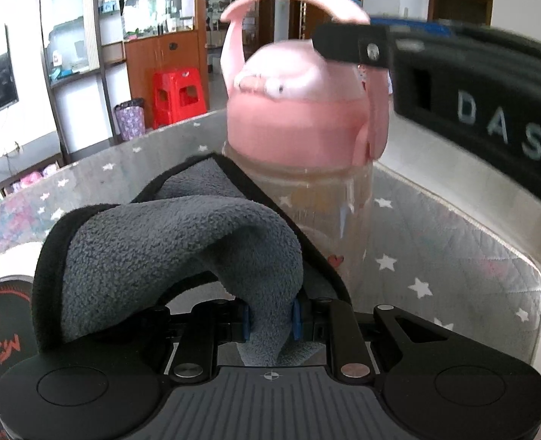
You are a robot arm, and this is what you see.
Find the depth of the pink-lidded bottle located at (303, 153). (in centimetres)
14.2 centimetres.
How do the grey cloth located at (167, 252) and the counter located at (444, 244) compare, which is closer to the camera?
The grey cloth.
how about the surface at (471, 162), is it farther than 90 centimetres from the camera
Yes.
Quick one: depth of the surface at (423, 238) (centimetres)?
31.0 centimetres.
So how far away from us is the surface at (136, 62) in this picture (centimetres)?
183.3 centimetres.
